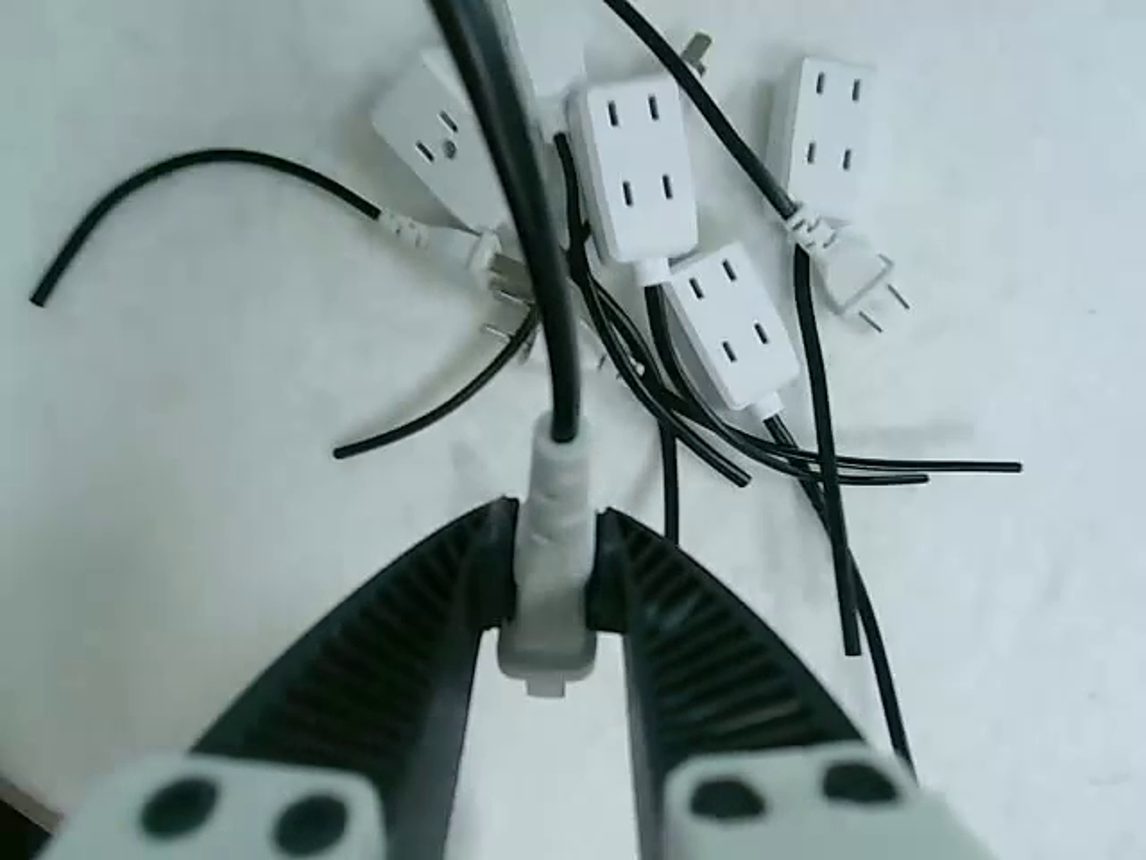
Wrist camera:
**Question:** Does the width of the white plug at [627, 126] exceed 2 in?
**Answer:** No

